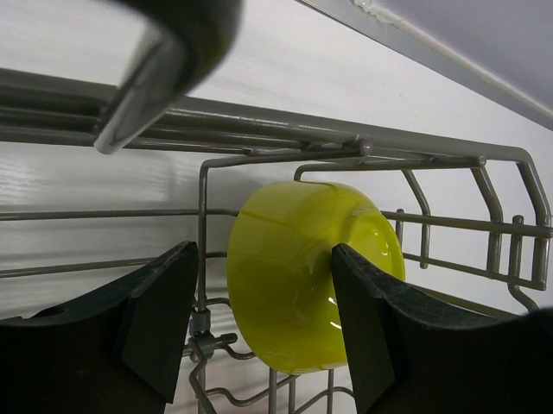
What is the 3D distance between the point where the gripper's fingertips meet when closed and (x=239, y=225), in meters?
0.030

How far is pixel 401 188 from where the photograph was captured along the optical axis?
33.5 cm

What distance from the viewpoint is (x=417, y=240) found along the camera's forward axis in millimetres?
355

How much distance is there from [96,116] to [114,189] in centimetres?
15.1

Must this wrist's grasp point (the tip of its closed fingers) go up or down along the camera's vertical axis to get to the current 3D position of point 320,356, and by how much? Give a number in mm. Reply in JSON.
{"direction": "down", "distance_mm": 51}

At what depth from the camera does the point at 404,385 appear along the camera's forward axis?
69 millimetres

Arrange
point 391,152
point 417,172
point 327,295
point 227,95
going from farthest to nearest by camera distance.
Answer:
1. point 417,172
2. point 227,95
3. point 327,295
4. point 391,152

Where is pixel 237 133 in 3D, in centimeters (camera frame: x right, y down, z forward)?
(-1.0, -1.9, 8.3)

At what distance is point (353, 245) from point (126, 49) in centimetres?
17.1

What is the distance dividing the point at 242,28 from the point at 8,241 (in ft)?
0.635

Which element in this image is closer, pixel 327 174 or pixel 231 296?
pixel 231 296

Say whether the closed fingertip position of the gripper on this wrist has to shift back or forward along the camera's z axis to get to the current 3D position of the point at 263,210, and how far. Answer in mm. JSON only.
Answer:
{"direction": "forward", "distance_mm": 22}

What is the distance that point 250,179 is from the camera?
0.248 metres

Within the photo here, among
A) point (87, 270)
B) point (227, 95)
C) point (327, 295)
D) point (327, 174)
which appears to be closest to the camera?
point (327, 295)

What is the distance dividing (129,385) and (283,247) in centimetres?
8.7

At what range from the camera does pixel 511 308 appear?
1.619ft

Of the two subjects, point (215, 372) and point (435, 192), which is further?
point (435, 192)

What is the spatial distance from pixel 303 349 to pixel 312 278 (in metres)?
0.034

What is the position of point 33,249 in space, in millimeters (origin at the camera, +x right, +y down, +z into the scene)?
(-134, 21, 182)

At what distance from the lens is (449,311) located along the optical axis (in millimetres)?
72

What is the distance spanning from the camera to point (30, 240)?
0.181 meters

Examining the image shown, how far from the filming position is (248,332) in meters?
0.162

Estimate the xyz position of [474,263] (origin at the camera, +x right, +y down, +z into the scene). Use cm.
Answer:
(24.6, 6.5, 42.2)

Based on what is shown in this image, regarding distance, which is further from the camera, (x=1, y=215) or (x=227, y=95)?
(x=227, y=95)

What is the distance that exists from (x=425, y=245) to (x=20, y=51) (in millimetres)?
251

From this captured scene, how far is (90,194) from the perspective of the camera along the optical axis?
19.4 cm

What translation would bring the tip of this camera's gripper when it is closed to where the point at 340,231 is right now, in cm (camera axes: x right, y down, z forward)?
(3.5, -0.7, 1.0)
